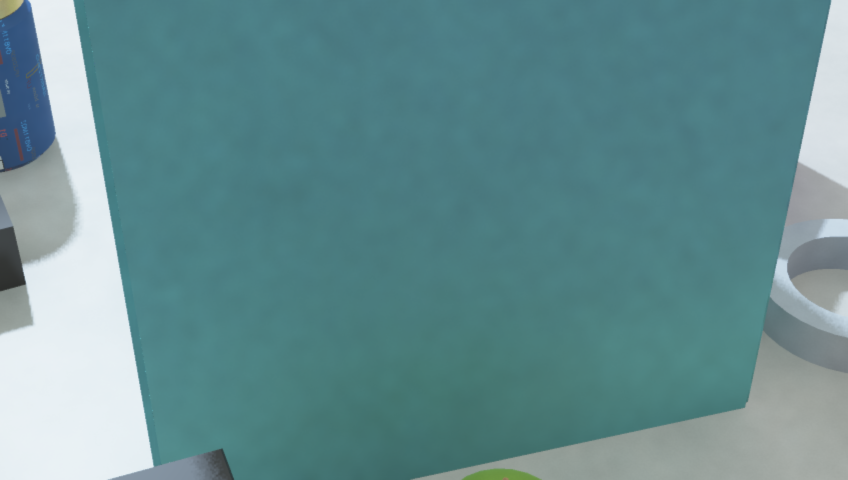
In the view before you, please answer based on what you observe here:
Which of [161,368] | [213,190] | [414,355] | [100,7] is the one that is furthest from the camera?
[414,355]

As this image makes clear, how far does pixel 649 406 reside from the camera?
25.71 inches

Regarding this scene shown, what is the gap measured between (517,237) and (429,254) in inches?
1.57

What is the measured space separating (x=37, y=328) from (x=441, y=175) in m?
0.304

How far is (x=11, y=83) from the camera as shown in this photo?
815 mm

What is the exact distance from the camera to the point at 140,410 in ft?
2.205

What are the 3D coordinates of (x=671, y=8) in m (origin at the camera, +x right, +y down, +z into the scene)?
(0.099, -0.092, 0.517)

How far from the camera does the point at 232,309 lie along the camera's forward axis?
0.542m

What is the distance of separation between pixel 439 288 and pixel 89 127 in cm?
41.7

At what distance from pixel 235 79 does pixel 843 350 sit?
379mm

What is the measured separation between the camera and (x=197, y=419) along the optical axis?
572 millimetres

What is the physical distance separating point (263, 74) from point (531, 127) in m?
0.116

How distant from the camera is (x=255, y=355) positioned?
560mm

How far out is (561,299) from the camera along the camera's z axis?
0.593 metres

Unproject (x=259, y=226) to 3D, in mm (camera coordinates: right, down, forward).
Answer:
(-66, -5, 521)

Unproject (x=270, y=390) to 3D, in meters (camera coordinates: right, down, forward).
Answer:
(-0.068, 0.067, 0.574)

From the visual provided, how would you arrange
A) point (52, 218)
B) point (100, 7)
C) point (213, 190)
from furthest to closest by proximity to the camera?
point (52, 218), point (213, 190), point (100, 7)

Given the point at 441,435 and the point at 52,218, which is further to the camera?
the point at 52,218

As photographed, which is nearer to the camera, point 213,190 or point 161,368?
point 213,190

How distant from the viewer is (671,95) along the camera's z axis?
1.779ft

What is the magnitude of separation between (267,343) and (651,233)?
0.178m

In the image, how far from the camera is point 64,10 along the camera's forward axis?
1.038 metres
